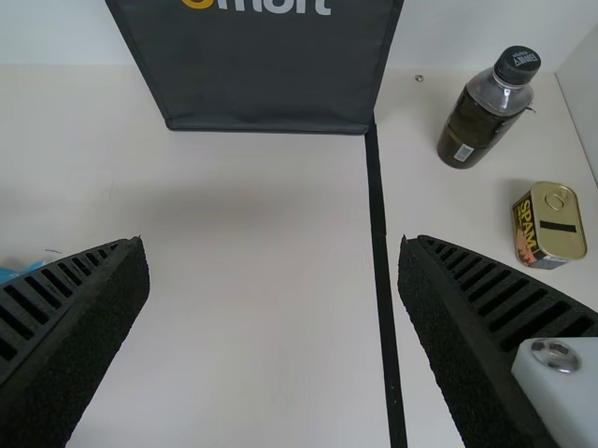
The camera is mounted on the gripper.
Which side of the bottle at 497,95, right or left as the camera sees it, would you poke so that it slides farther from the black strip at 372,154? left
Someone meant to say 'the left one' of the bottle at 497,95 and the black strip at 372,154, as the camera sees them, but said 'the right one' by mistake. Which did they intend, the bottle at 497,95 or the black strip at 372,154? the black strip
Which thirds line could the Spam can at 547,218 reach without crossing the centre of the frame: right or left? right
